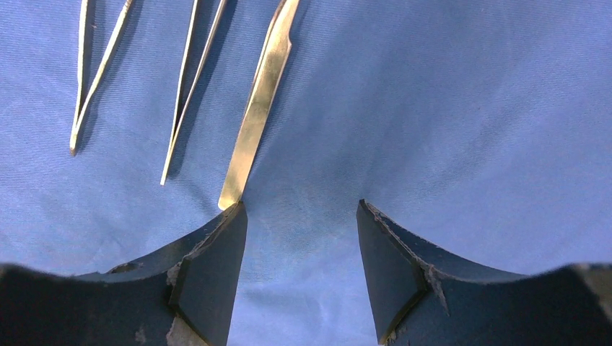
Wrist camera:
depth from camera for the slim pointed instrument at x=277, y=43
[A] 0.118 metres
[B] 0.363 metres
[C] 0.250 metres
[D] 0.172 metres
A
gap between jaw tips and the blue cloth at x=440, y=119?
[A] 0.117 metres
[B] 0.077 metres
B
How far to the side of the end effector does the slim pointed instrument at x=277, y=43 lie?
0.009 metres to the left
